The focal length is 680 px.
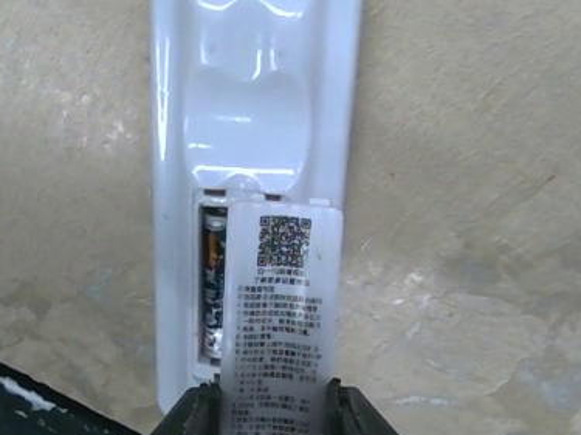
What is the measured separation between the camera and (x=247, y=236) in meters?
0.141

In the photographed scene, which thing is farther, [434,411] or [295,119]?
[434,411]

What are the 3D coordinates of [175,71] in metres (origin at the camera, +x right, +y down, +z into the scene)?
(-0.027, -0.034, 0.161)

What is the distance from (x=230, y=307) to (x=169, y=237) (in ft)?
0.128

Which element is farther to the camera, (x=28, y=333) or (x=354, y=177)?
(x=28, y=333)

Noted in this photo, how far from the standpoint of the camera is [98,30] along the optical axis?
0.581ft

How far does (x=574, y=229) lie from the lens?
0.183 metres

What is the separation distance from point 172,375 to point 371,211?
0.237ft

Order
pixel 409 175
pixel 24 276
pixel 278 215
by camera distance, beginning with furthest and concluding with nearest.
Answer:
pixel 24 276, pixel 409 175, pixel 278 215

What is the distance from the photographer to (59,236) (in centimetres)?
19.7

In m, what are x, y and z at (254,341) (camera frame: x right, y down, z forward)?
(-0.008, 0.027, 0.142)

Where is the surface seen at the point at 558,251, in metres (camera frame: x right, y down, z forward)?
(0.074, 0.010, 0.185)

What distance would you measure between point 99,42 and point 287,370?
0.099m

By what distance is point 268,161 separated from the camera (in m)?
0.163

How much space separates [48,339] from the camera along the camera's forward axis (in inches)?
8.24

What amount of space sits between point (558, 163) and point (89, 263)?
0.135m

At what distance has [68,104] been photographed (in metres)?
0.184

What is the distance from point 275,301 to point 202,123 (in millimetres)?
48

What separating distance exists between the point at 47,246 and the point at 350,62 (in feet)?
0.343

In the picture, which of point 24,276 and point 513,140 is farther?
point 24,276

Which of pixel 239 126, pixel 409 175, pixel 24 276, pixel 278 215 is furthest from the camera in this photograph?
pixel 24 276

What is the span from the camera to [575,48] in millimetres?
168

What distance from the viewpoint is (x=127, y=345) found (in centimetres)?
20.7
